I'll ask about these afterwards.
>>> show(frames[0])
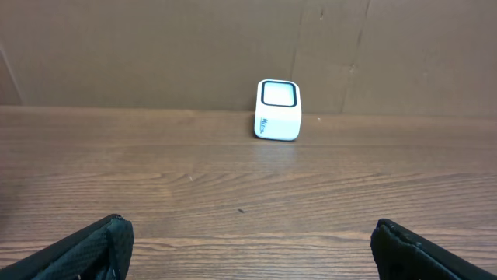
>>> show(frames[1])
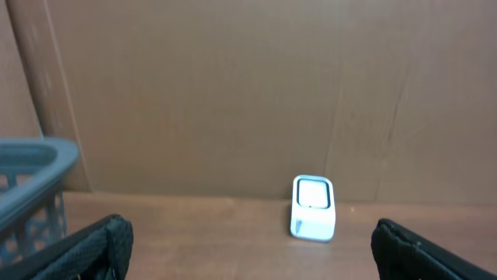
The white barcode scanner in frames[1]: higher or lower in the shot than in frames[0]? lower
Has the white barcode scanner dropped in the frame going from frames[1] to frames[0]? no
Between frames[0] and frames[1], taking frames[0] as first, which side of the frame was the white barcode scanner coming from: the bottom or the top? the top
